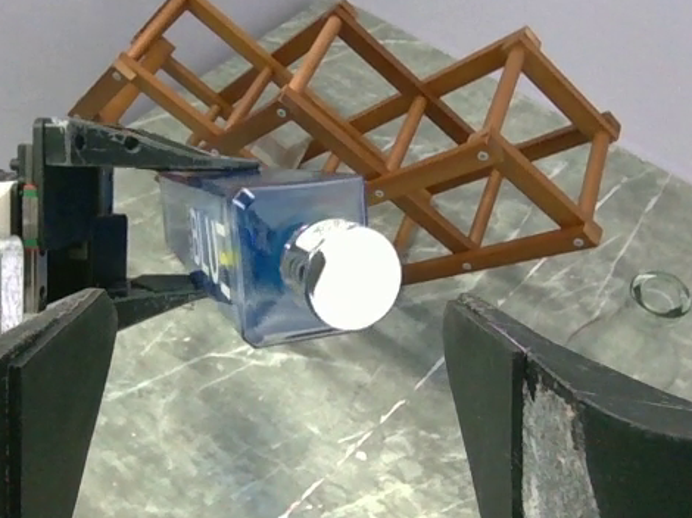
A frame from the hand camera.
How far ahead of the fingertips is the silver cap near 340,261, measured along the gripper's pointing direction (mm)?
The silver cap near 340,261: 37 mm.
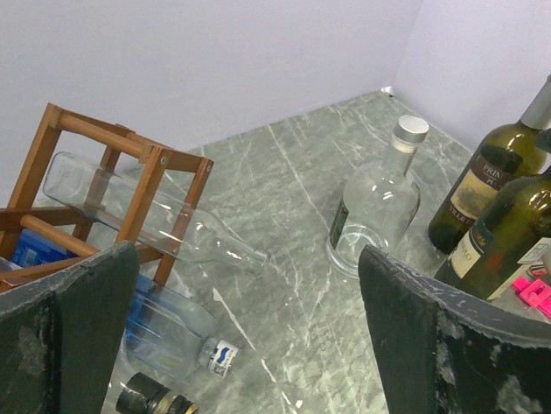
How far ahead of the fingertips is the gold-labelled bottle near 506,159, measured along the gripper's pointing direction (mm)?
The gold-labelled bottle near 506,159: 250 mm.
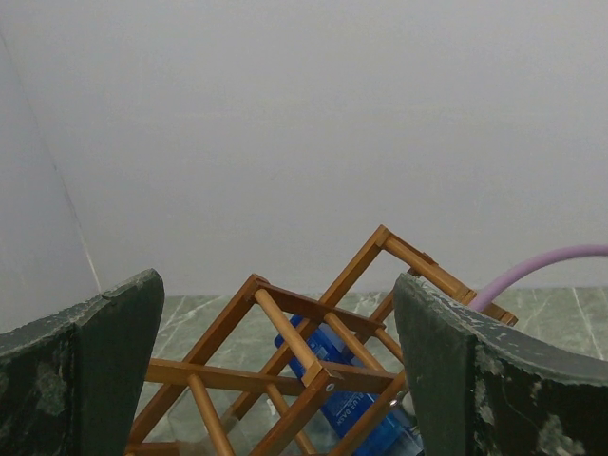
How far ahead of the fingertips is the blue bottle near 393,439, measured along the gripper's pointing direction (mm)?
The blue bottle near 393,439: 16 mm.
